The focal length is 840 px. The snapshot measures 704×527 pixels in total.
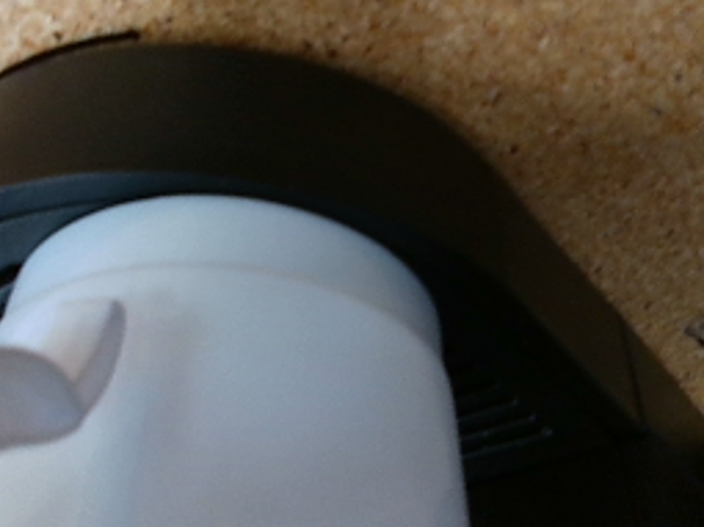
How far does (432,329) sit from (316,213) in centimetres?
2.4

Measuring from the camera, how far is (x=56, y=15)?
12.2 cm

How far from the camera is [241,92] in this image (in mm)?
116

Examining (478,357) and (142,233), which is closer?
(142,233)

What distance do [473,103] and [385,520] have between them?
0.069 m

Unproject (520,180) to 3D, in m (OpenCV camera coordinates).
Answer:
(0.029, -0.014, 0.146)

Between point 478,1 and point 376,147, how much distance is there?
2.5 centimetres

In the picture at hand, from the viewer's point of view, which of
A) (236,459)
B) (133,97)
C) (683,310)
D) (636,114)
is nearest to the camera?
(236,459)

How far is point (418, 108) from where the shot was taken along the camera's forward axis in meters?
0.131

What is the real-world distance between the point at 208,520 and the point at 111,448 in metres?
0.013

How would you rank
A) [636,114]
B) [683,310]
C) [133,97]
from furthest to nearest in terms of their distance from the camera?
[683,310] → [636,114] → [133,97]

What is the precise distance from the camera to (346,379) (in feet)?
0.322

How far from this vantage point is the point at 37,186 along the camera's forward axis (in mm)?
107

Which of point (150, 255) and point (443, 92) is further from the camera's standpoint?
point (443, 92)

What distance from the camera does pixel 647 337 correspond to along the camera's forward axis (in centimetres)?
18.1

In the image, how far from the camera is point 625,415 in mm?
149

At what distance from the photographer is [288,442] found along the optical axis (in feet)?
0.299

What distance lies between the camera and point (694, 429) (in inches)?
7.38

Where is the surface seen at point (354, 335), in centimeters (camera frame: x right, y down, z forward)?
(0.0, 0.9, 10.2)

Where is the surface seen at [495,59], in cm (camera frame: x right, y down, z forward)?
(2.1, -3.0, 12.7)

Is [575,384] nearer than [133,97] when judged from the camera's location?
No

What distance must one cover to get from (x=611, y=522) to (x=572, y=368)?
33 mm

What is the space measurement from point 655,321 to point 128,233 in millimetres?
118
